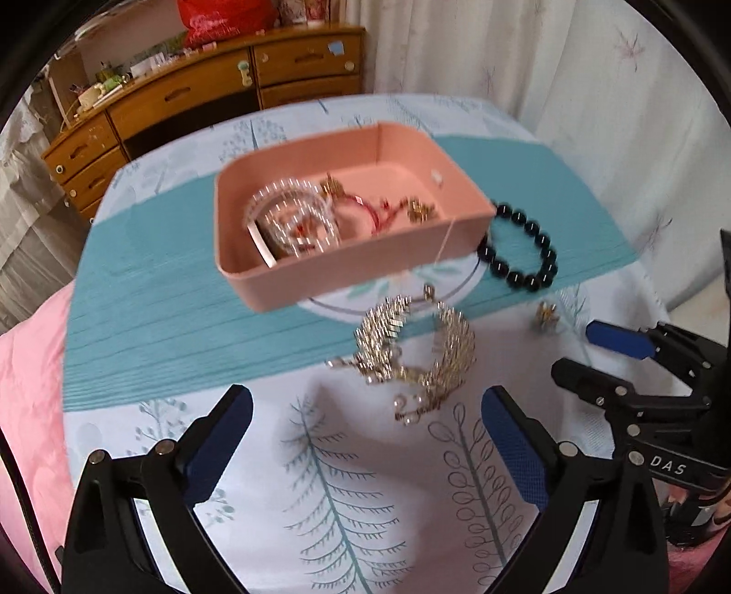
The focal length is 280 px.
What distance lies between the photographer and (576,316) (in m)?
0.189

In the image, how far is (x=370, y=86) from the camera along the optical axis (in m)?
0.699

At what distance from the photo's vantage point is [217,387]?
0.156 metres

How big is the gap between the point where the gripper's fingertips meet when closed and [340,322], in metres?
0.058

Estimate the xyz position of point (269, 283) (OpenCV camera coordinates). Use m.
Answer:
(-0.054, -0.015, 0.154)

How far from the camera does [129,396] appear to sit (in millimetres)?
146

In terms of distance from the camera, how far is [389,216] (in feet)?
0.707

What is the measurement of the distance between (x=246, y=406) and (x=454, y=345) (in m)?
0.118

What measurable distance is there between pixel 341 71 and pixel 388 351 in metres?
0.936

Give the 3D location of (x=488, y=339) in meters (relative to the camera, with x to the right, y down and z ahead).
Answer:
(0.084, 0.020, 0.178)

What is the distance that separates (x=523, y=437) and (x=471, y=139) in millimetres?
357

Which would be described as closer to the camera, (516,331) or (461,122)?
(516,331)

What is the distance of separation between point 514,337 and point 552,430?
0.074 metres

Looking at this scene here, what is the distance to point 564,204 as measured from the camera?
0.839ft

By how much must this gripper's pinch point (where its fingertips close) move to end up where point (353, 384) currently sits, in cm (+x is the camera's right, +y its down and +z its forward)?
(-0.6, 1.0, 3.2)

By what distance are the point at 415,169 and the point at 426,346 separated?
0.544 ft

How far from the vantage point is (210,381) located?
158 mm

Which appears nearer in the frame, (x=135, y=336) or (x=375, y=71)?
(x=135, y=336)

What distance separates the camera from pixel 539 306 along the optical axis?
18.1cm

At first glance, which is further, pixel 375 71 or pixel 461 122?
pixel 375 71

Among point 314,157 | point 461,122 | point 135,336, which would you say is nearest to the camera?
point 135,336

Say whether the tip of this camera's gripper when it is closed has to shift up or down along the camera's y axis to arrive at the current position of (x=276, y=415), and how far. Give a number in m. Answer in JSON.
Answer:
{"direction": "down", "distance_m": 0.027}

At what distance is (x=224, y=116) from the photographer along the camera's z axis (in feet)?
2.173

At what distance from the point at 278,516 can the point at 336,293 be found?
148 mm

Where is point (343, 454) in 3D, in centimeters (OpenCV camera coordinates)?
(-1.2, 8.2, 14.4)

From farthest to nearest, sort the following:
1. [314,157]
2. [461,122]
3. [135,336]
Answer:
[461,122] > [314,157] > [135,336]

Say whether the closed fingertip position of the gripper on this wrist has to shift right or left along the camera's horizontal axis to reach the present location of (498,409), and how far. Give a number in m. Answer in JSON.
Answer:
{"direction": "right", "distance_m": 0.051}
